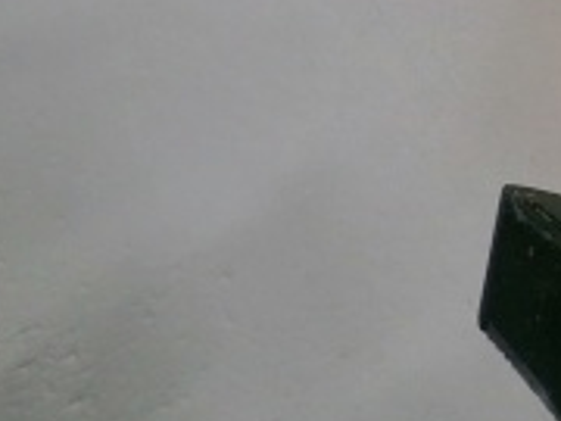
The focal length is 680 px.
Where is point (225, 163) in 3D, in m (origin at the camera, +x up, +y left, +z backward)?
(0.011, 0.013, -0.159)

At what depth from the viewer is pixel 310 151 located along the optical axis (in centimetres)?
16.7

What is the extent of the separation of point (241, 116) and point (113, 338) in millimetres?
64

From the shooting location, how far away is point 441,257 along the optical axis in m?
0.163

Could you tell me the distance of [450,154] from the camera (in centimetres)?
17.8

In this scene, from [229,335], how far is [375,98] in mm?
76

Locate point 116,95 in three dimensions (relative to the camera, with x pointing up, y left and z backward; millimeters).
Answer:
(28, 40, -160)

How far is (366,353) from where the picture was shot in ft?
0.481

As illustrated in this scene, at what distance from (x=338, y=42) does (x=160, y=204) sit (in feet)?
0.229

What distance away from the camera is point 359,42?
0.616 feet

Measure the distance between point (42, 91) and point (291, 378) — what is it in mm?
87

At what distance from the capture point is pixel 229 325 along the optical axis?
0.141m

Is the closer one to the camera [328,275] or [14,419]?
[14,419]

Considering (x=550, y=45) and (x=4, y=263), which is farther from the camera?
(x=550, y=45)

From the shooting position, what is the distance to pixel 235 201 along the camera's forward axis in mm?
155

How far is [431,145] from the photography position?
177mm

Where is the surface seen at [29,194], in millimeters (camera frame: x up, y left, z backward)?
(4, 55, -143)

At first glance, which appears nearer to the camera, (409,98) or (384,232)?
(384,232)

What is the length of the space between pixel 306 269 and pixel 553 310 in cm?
6.6

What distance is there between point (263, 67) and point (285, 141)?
0.075 feet

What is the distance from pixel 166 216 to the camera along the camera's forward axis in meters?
0.149

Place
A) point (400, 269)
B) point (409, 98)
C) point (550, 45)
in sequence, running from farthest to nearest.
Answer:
point (550, 45), point (409, 98), point (400, 269)

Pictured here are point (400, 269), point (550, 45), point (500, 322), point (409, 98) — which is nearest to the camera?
point (500, 322)
